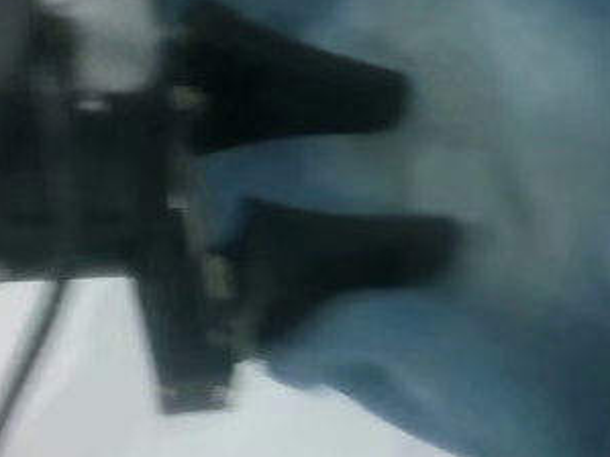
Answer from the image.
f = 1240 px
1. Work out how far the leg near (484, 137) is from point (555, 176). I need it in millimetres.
About 28 millimetres.
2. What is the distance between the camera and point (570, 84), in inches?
About 13.4 inches.
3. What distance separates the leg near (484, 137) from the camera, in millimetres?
About 360 millimetres.
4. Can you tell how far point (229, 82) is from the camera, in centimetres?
About 36.3 centimetres.
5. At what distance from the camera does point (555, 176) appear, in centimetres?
About 34.1 centimetres.
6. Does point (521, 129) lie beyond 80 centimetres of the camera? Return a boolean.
False
